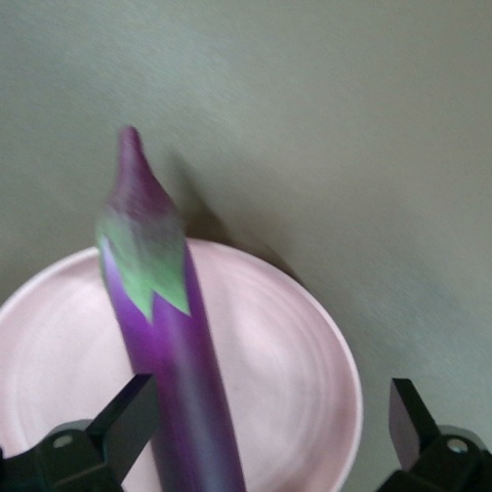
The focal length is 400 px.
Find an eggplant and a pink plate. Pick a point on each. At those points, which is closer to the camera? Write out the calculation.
Eggplant: at (172, 359), depth ≈ 16.3 cm
Pink plate: at (286, 359), depth ≈ 22.3 cm
Depths: 16.3 < 22.3
Closer: eggplant
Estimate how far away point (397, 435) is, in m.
0.138
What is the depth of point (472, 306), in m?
0.237
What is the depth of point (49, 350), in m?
0.206
